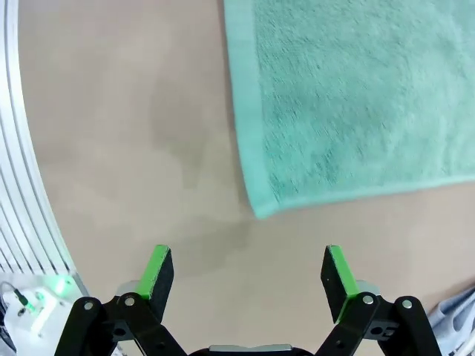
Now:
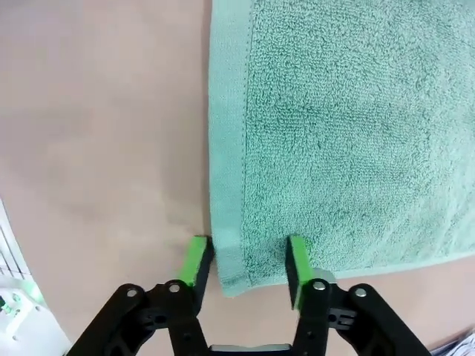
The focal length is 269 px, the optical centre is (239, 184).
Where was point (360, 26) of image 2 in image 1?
out of view
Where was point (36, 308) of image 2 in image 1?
[60, 303]
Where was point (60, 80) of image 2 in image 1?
[99, 39]
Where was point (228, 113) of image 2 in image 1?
[243, 49]
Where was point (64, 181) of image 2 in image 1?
[102, 127]
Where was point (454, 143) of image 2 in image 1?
[431, 67]
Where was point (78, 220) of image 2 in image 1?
[115, 163]
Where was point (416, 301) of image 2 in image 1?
[431, 226]
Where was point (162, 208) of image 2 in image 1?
[194, 137]
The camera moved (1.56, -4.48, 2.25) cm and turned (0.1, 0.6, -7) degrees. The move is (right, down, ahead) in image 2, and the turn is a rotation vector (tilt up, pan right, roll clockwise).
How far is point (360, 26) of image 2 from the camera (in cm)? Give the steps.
In image 1: out of view, so can't triangulate
Estimated depth ≈ 10.6 cm
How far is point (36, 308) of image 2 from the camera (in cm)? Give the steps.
In image 1: (60, 303)
Lens distortion: too large to triangulate
Estimated depth ≈ 32.7 cm
